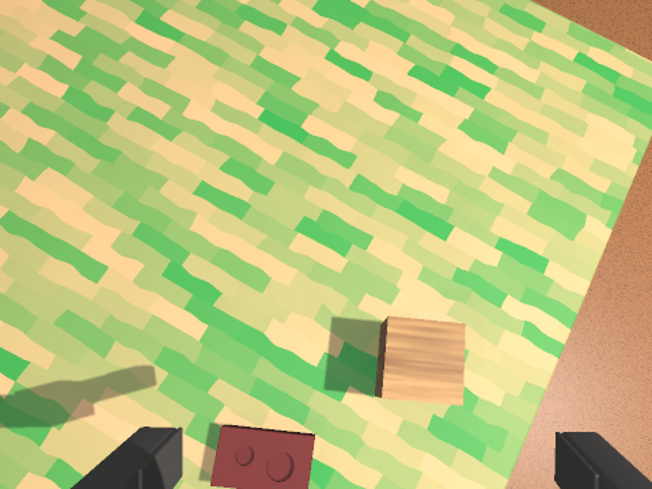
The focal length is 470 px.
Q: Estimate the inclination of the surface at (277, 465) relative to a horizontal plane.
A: 1°
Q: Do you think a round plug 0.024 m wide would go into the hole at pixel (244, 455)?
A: No
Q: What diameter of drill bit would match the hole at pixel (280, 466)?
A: 0.019 m
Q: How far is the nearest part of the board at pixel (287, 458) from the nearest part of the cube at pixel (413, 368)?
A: 0.052 m
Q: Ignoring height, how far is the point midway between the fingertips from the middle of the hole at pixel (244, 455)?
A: 0.076 m
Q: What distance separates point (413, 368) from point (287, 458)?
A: 0.113 m
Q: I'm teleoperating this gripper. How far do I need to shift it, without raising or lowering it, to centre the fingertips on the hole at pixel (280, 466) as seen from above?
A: 0.059 m
